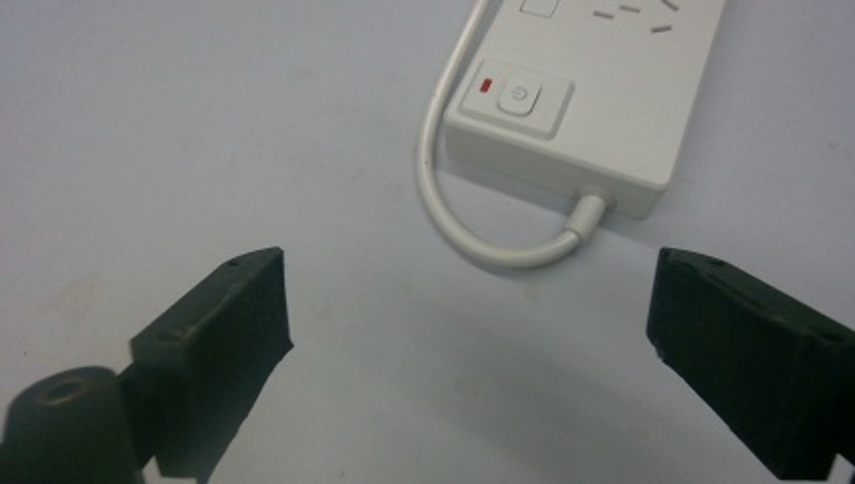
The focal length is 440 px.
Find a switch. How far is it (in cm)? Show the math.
Position in the image: (521, 93)
Edges: (505, 89), (535, 101)
Size in the image = √((535 − 505)² + (101 − 89)²) = 32 px
True size ≈ 1.2 cm
Depth = focal length × true size / size in the image = 440 × 1.2 / 32 = 16.5 cm
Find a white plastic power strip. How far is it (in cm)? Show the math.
Position in the image: (567, 111)
Edges: (441, 81), (678, 154)
Size in the image = √((678 − 441)² + (154 − 81)²) = 248 px
True size ≈ 10.0 cm
Depth = focal length × true size / size in the image = 440 × 10.0 / 248 = 17.7 cm
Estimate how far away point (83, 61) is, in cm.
24.0
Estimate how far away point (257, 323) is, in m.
0.082
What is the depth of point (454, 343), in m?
0.162
